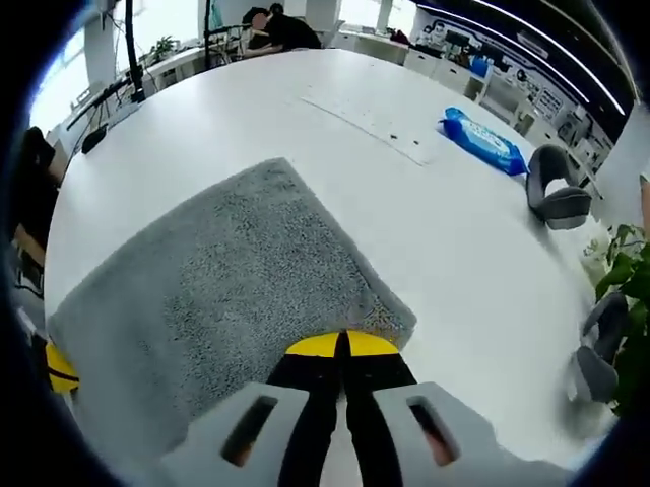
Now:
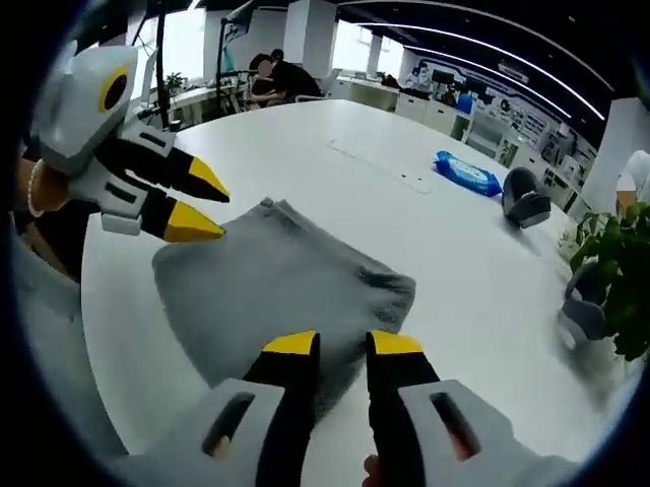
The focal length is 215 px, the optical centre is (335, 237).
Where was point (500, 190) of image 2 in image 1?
[524, 169]
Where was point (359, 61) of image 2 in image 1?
[368, 17]
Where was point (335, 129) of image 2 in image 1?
[315, 77]
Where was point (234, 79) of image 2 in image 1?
[226, 36]
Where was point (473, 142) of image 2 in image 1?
[487, 106]
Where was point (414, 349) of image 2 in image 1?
on the gripper
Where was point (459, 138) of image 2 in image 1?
[472, 98]
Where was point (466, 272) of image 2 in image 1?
[467, 308]
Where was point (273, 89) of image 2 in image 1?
[269, 43]
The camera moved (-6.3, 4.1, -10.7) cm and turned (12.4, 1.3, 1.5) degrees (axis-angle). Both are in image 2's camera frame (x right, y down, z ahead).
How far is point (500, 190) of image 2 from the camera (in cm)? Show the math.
Match in image 1: (524, 169)
Lens distortion: too large to triangulate
Depth ≈ 39.8 cm
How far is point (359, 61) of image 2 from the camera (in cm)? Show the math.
Match in image 1: (368, 17)
Lens distortion: too large to triangulate
Depth ≈ 407.1 cm
